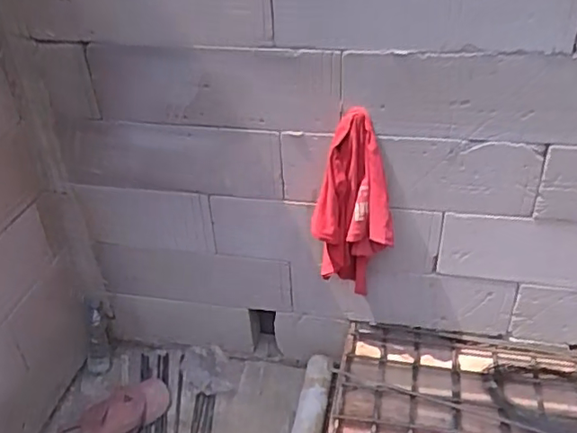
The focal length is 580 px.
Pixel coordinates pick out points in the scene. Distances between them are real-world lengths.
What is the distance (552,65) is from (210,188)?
88.6 cm

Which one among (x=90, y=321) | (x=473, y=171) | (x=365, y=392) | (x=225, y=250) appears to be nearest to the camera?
(x=473, y=171)

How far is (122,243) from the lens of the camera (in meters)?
1.802

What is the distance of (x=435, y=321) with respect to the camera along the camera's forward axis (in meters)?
1.717

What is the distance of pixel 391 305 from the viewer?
5.612 ft

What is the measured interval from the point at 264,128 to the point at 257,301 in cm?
64.7

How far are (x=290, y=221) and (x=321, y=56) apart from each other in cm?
49.0

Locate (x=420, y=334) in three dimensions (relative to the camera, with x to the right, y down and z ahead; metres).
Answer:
(0.394, 0.353, 1.742)

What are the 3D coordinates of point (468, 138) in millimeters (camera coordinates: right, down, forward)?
(410, -177, 1325)

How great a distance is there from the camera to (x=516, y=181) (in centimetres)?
136.5

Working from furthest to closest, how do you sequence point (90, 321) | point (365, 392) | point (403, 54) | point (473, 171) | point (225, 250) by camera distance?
point (90, 321)
point (225, 250)
point (365, 392)
point (473, 171)
point (403, 54)

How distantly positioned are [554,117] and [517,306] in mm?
586

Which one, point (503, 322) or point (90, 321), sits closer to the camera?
point (503, 322)

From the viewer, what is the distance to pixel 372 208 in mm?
1397

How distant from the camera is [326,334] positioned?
1866mm

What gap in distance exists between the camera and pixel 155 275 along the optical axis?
187.4 cm

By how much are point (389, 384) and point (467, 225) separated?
1.569 feet

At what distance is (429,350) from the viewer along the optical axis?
172.1cm

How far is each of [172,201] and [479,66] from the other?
897 millimetres

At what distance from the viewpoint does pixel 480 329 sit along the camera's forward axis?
1.695 meters

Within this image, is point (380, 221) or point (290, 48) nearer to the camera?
point (290, 48)

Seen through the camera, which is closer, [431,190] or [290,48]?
[290,48]

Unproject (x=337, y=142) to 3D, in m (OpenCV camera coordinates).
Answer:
(0.111, -0.169, 1.325)
